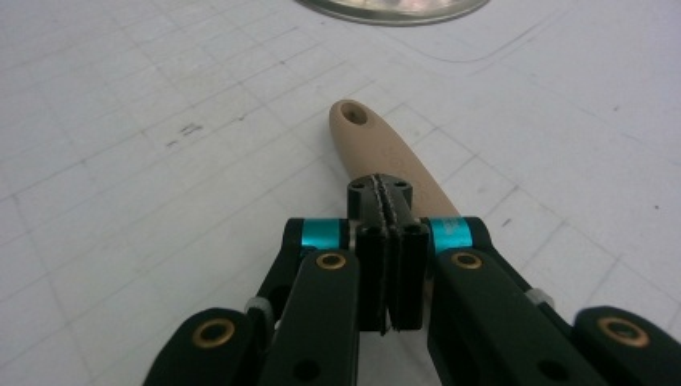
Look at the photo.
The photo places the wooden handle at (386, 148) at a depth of 10.8cm.
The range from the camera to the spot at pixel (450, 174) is 13.2cm.
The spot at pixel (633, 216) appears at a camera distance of 12.3cm.
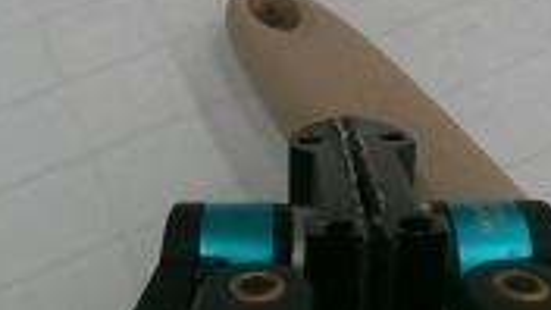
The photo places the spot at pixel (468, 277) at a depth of 7.1cm.
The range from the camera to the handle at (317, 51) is 11.3cm.
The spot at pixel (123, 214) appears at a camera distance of 12.2cm.
